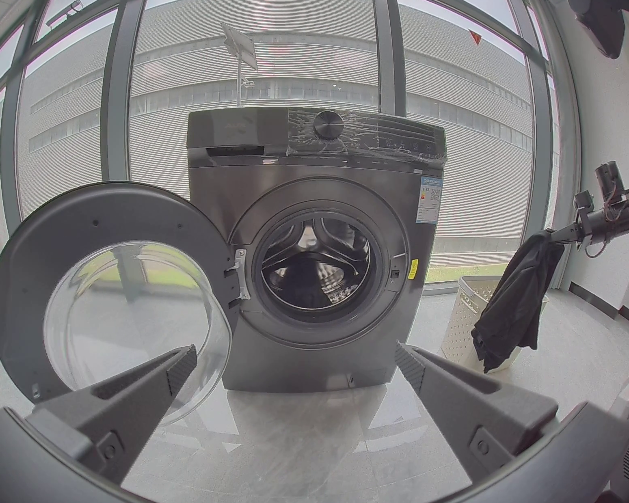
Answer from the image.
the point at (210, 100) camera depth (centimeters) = 84.9
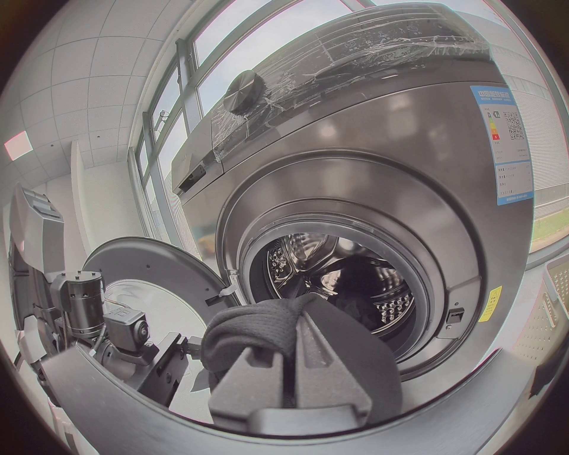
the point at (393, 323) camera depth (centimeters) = 24.4
